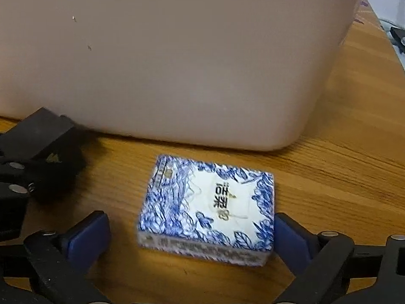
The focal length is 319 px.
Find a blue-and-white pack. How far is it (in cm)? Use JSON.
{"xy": [209, 206], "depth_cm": 14.7}
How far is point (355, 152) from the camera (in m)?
0.210
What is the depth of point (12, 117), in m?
0.193
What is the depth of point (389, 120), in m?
0.239
